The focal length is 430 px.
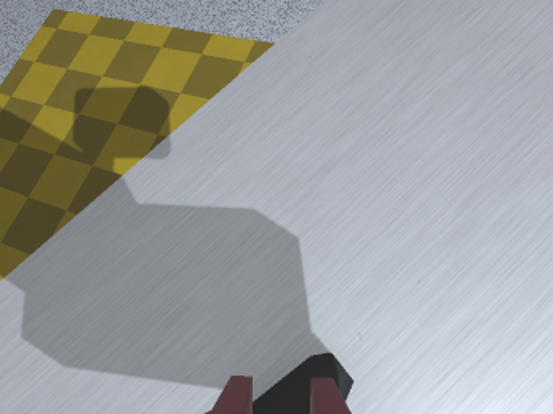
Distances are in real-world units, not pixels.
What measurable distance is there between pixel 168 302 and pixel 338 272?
0.255 ft

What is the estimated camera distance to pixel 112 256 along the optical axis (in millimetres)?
207

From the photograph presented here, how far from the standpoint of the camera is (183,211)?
210mm

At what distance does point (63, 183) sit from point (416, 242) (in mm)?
186

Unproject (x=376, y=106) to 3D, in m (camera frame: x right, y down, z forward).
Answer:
(0.049, -0.049, 0.215)

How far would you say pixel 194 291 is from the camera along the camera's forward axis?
0.625 feet

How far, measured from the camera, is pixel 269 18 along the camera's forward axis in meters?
1.542

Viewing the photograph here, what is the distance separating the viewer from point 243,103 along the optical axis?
0.761 ft

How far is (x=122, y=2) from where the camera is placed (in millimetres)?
1741

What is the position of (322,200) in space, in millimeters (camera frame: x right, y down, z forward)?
(21, -3, 198)

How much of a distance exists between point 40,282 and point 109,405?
74mm

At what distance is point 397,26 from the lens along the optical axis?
0.768 ft

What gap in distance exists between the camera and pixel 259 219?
0.200 m
